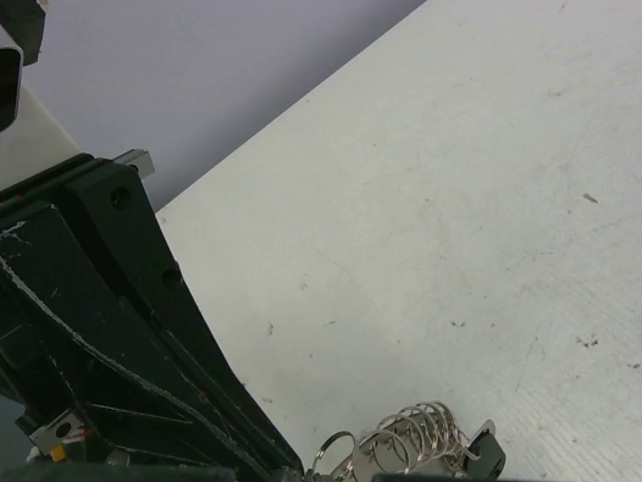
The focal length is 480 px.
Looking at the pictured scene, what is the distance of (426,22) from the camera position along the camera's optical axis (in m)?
0.55

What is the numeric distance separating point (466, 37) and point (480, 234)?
0.25m

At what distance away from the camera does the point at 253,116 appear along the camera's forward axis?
2.214 feet

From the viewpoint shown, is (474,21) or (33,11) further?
(474,21)

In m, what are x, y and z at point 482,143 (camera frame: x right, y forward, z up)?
(0.132, 0.400, 0.080)

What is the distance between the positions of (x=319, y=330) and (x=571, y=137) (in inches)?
9.28

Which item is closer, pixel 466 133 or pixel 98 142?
pixel 466 133

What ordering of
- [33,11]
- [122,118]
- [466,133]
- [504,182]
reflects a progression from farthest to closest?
[122,118], [466,133], [504,182], [33,11]

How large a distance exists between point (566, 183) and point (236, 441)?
29.3 cm

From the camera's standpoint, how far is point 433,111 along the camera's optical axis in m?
0.46

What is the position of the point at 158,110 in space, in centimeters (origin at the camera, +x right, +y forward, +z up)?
(-21.1, 61.9, 16.9)

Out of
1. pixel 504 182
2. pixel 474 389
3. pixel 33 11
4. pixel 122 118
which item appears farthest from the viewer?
pixel 122 118

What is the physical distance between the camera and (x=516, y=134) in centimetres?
38.7

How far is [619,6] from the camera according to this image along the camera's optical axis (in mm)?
413

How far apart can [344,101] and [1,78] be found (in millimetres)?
447

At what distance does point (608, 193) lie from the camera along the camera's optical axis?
0.32m

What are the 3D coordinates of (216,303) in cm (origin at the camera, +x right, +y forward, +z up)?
(-9.9, 45.1, -5.9)

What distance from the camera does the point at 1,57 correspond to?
0.12 meters

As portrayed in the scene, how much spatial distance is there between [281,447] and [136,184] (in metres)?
0.10

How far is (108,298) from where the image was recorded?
140mm

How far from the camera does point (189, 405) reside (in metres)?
0.15

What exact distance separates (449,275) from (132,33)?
0.46 metres
